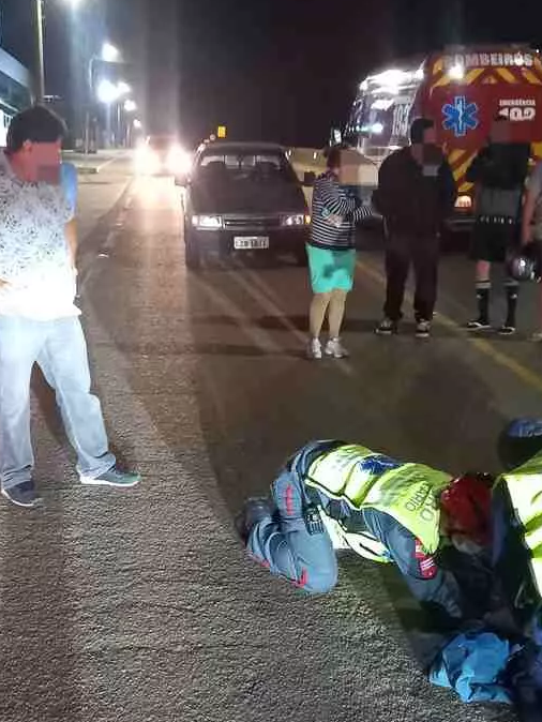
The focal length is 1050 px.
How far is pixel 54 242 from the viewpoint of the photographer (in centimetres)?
483

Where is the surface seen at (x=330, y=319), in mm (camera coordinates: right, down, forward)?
(483, -335, 8563)

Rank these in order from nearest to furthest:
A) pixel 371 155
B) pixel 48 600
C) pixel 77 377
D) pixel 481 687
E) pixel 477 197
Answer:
pixel 481 687 → pixel 48 600 → pixel 77 377 → pixel 477 197 → pixel 371 155

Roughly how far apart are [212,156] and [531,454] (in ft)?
40.5

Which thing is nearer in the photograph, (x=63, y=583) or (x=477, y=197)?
(x=63, y=583)

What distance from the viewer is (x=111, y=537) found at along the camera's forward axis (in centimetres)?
475

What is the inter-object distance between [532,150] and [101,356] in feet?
24.5

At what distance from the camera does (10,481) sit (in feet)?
16.9

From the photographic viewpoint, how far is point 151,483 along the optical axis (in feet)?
18.0

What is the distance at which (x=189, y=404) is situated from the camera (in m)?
7.17

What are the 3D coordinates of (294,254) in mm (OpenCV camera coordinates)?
(323, -1499, 14823)

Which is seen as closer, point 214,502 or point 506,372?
point 214,502

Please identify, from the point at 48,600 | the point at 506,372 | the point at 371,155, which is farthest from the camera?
the point at 371,155

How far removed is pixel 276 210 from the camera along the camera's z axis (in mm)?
14500

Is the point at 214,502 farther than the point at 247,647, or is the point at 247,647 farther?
the point at 214,502

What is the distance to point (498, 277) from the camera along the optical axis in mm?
13274

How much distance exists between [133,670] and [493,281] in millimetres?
10404

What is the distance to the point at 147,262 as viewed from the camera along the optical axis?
14981mm

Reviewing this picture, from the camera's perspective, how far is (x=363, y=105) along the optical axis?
19.3m

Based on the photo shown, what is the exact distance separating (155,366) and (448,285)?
5762 mm

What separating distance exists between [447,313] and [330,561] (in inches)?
275

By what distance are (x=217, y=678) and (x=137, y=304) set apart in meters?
8.05

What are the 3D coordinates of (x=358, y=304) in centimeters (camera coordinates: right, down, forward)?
(95, -61, 1142)
